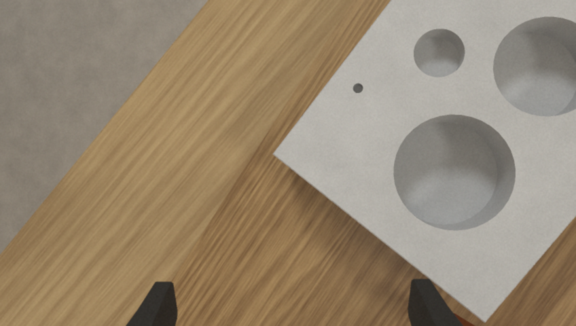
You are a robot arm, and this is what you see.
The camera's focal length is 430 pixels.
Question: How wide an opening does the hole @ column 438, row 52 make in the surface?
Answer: 0.8 inches

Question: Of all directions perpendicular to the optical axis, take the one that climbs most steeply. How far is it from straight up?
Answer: 80°

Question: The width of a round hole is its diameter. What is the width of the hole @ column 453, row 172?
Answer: 1.9 inches

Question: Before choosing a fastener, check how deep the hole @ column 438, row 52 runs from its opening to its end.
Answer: 0.4 inches

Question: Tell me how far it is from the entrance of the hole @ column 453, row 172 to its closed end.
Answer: 0.9 inches

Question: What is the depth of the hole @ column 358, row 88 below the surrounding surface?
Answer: 0.2 inches

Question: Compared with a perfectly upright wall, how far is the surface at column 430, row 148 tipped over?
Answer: 90°

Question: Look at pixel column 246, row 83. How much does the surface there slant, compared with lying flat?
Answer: 0°

